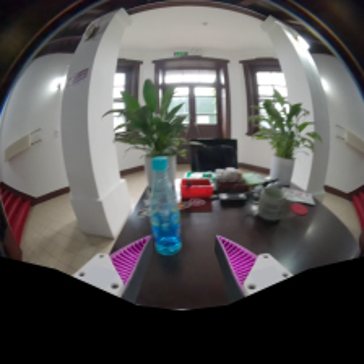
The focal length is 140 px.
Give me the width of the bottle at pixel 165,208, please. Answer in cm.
6 cm.
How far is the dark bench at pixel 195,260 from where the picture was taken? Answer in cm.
31 cm.
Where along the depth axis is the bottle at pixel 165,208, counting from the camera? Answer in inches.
11 in.
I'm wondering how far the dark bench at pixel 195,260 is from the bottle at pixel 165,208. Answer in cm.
16 cm.
